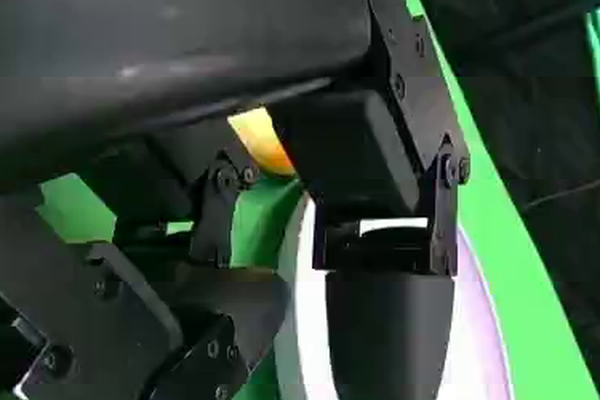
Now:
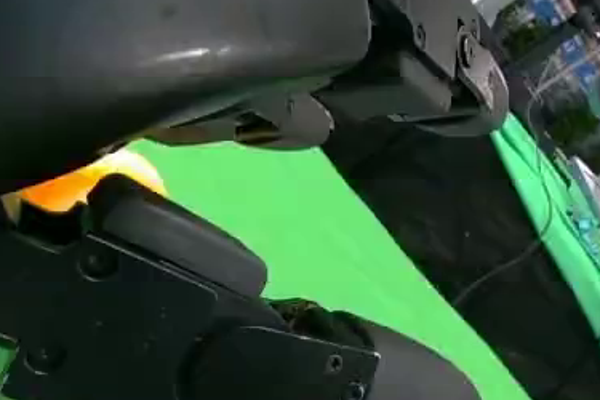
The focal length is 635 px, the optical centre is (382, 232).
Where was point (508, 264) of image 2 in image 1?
[574, 190]
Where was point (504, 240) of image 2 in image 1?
[577, 165]
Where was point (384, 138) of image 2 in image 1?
[482, 32]
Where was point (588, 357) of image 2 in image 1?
out of view
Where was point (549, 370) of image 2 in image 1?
[583, 306]
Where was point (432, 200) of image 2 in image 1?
[514, 108]
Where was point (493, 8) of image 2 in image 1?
out of view
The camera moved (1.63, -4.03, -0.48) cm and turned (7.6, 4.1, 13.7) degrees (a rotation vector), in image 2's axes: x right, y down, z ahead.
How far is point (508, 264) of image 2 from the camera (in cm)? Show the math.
In image 1: (574, 190)
Lens distortion: small
Without the rotation = (574, 190) rotated by (-7.6, -4.1, -13.7) degrees = (520, 236)
Disparity in y = 236 - 264 = -28 px
Pixels from centre = 236 - 232 = 4 px
Depth = (focal length * move down - pixels from centre * move ahead) / disparity = (635 * (-4.03) - 4 * (-0.48)) / (-28) = (-2559.05 - (-1.92)) / (-28) = -2557.13 / (-28) = 91.3 cm
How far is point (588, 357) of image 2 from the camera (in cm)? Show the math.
In image 1: out of view, so can't triangulate
Depth by eye: about 95.0 cm
